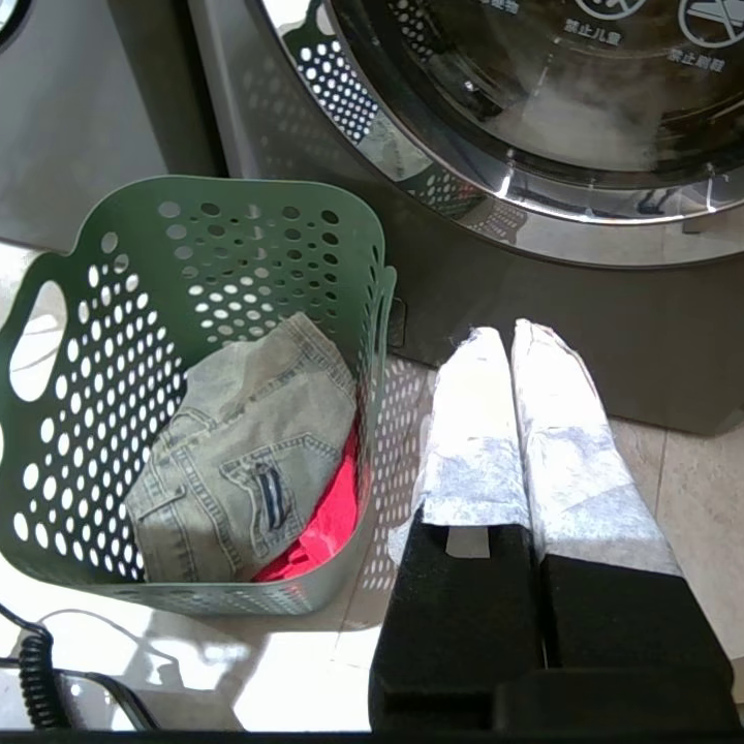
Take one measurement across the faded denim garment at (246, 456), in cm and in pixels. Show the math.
Physical span: about 17.6 cm
Edge pixels: (172, 420), (321, 494)
Apparent span = sqrt((321 - 172)^2 + (494 - 420)^2) = 166 px
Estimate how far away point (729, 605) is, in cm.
80.1
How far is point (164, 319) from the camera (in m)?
0.746
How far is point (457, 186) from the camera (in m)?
0.593
